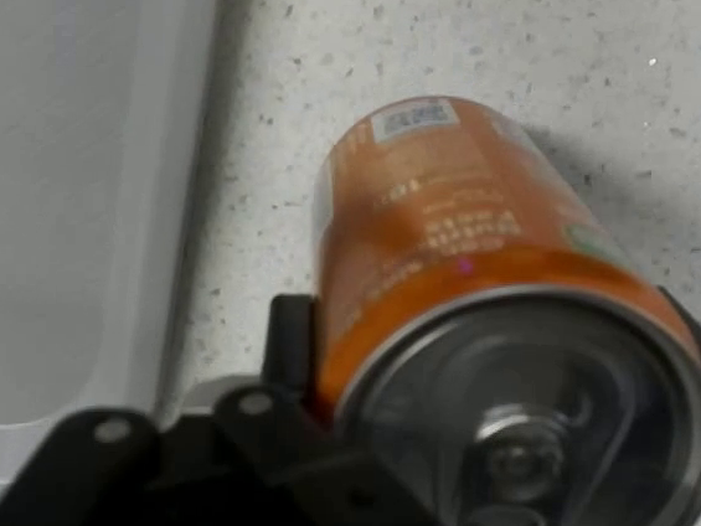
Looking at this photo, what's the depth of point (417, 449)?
13.8 centimeters
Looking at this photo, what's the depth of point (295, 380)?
13.8 centimeters
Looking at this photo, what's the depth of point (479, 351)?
13.2 centimeters
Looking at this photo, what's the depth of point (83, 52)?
22.8 centimeters
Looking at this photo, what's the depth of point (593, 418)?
13.8 centimeters
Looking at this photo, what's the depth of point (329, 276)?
15.8 centimeters
